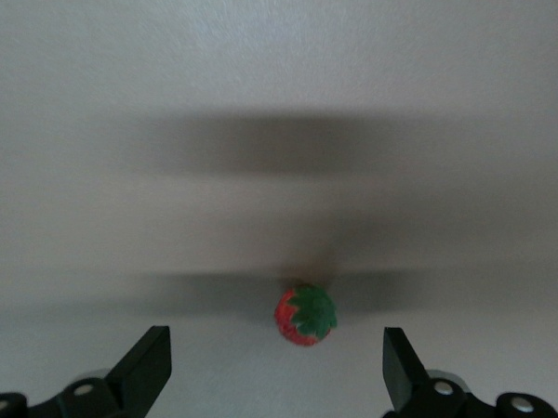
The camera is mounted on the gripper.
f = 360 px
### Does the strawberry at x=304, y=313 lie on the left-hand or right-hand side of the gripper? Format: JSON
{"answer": "right"}

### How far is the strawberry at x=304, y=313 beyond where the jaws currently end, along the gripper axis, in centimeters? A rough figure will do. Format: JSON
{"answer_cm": 2}

